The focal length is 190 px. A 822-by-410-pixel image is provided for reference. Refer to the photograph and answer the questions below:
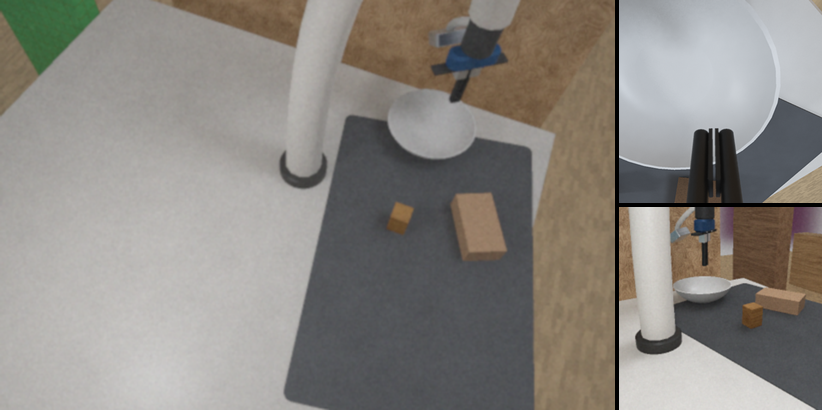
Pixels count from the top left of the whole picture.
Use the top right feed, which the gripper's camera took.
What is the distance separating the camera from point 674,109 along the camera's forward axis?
190 mm

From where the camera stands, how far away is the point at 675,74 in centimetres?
16.9

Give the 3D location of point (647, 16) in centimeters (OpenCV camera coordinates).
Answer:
(-5.4, -6.3, 13.6)

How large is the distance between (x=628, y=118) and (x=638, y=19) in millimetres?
92

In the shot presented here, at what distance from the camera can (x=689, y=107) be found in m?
0.190

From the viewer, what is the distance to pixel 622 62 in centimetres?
15.9

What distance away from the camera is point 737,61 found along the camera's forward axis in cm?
15.5

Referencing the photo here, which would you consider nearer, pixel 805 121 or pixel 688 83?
pixel 688 83

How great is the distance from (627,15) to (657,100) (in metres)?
0.080

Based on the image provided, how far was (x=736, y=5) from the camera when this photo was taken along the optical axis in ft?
0.354

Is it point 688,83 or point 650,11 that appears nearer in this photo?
point 650,11

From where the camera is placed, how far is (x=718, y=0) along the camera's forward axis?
4.48 inches

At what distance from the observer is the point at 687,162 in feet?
0.607

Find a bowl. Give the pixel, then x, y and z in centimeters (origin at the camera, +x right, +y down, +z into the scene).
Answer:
[674,76], at (-4.3, -2.3, 17.0)

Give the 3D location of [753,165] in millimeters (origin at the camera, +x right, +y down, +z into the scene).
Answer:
(45, 86, 252)

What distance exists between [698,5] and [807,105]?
0.150 meters

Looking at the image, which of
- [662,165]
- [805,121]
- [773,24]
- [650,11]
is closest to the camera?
[650,11]

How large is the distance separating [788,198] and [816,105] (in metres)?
2.054
